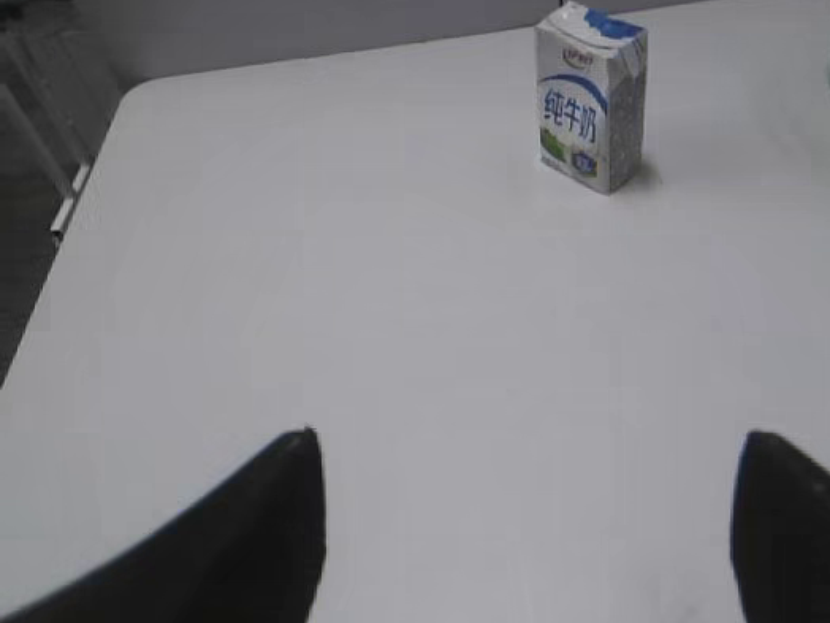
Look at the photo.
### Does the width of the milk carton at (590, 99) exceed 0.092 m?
No.

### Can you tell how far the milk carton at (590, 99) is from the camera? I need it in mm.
I'd say 480 mm.

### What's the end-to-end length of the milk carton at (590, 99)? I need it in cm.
I'd guess 11.2 cm.

